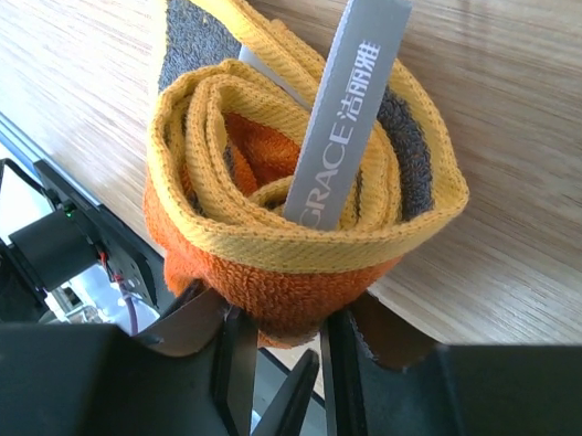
<question>Tell me how far into the scene the point at (563, 178) sits, measured from the camera. Use cm. Reply in plain English.</question>
<answer>The camera is 8.5 cm from the point at (563, 178).</answer>
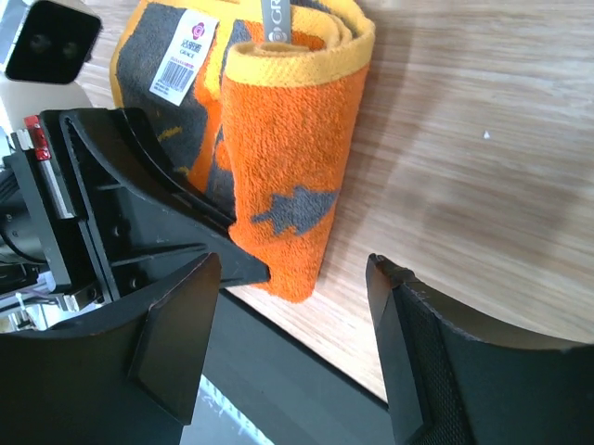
<question>Tell me how far into the scene the point at (366, 383) sits, measured from the camera. Use cm. Reply in plain English.</question>
<answer>The camera is 20.2 cm from the point at (366, 383).</answer>
